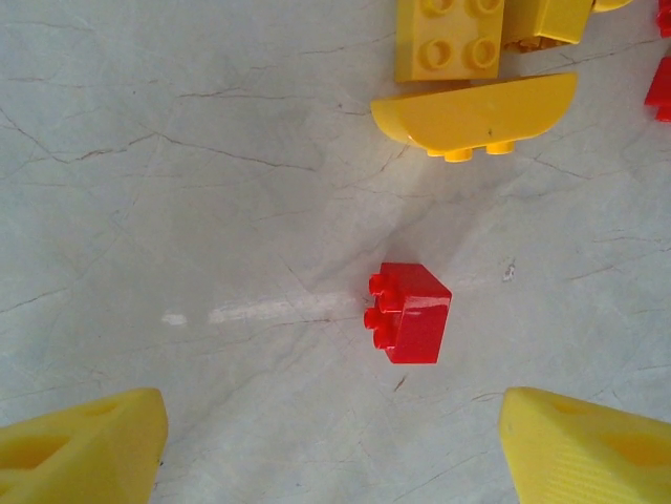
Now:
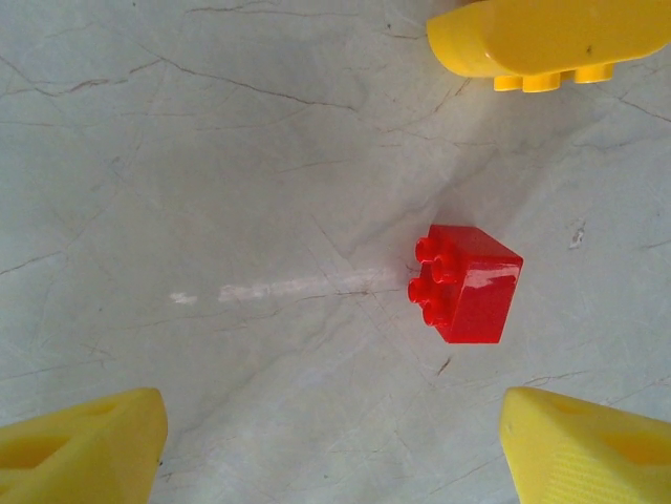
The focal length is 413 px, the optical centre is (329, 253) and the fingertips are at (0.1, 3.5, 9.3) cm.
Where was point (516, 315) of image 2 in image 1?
[461, 339]
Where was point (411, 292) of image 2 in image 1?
[366, 320]
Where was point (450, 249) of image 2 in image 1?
[393, 284]
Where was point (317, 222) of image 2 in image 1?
[284, 261]
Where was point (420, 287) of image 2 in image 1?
[372, 316]
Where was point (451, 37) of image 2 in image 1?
[385, 119]
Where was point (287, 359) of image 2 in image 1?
[261, 378]
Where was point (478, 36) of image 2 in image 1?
[402, 124]
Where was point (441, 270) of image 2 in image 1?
[385, 302]
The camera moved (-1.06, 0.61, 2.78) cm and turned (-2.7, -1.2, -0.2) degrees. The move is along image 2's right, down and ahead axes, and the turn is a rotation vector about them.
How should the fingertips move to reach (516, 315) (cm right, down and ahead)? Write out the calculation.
Match in image 1: (461, 339)
Lens distortion: small
Without the rotation = (461, 339) rotated by (2.7, 1.2, 0.2) degrees = (469, 320)
Shift in x = 469 - 516 = -47 px
Pixels from centre = 469 - 329 = 140 px
Depth = (focal length * move right - pixels from centre * move ahead) / shift = (413 * (-1.06) - 140 * 2.78) / (-47) = (-437.78 - 389.2) / (-47) = -826.98 / (-47) = 17.6 cm
Right of the camera = (x - centre x) * depth / focal length = (516 - 329) * 17.6 / 413 = 8.0 cm
Down from the camera = (y - centre y) * depth / focal length = (315 - 253) * 17.6 / 413 = 2.6 cm
From the fingertips = (right, down, depth) - fingertips = (8.0, 2.6, 17.6) - (0.1, 3.5, 9.3) = (7.9, -0.9, 8.3) cm
Between the fingers? no
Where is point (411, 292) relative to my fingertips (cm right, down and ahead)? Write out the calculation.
Match in image 1: (366, 320)
Lens distortion: small
Without the rotation = (366, 320) rotated by (2.7, 1.2, 0.2) degrees = (374, 300)
Shift in x = 374 - 411 = -37 px
Pixels from centre = 374 - 329 = 45 px
Depth = (focal length * move right - pixels from centre * move ahead) / shift = (413 * (-1.06) - 45 * 2.78) / (-37) = (-437.78 - 125.1) / (-37) = -562.88 / (-37) = 15.2 cm
Right of the camera = (x - centre x) * depth / focal length = (411 - 329) * 15.2 / 413 = 3.0 cm
Down from the camera = (y - centre y) * depth / focal length = (292 - 253) * 15.2 / 413 = 1.4 cm
From the fingertips = (right, down, depth) - fingertips = (3.0, 1.4, 15.2) - (0.1, 3.5, 9.3) = (2.9, -2.1, 5.9) cm
Between the fingers? no
